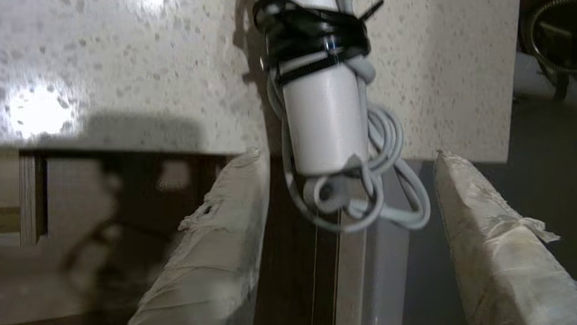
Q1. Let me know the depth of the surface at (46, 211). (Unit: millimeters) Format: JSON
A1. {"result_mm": 669}

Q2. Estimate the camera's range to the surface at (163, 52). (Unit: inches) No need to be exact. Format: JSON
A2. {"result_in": 8}

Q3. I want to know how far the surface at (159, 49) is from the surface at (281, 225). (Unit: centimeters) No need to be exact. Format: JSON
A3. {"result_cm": 55}

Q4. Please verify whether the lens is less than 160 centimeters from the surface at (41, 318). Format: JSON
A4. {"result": true}

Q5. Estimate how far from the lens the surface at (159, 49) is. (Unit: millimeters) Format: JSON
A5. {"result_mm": 199}

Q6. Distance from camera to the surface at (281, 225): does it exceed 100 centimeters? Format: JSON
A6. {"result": false}

